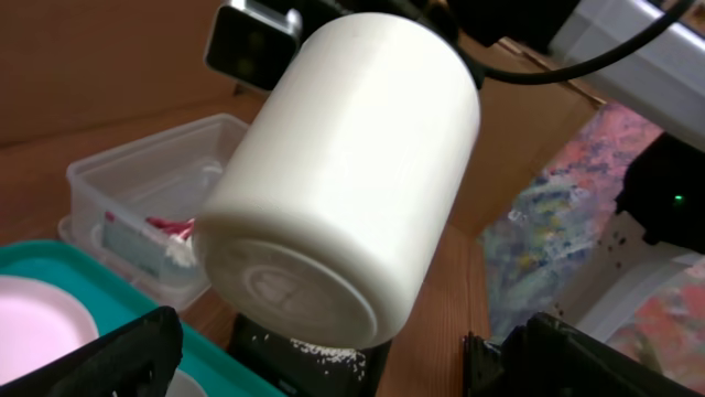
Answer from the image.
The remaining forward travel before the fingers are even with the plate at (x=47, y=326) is 0.18 m.
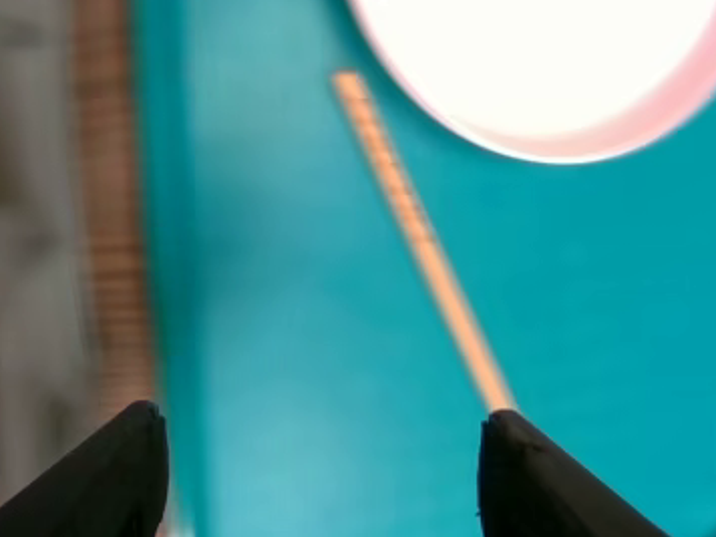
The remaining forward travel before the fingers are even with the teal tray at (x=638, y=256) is 0.18 m.
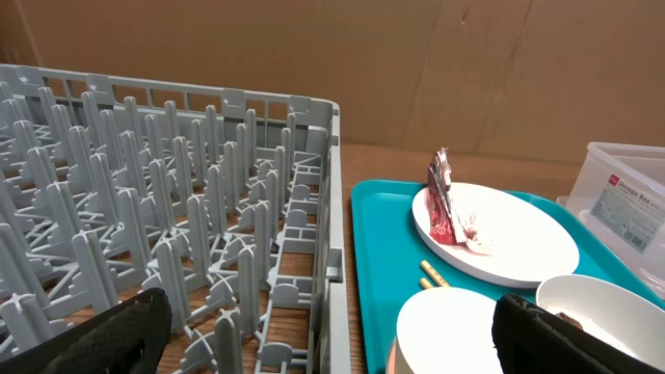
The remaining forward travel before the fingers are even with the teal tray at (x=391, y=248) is 0.23 m.
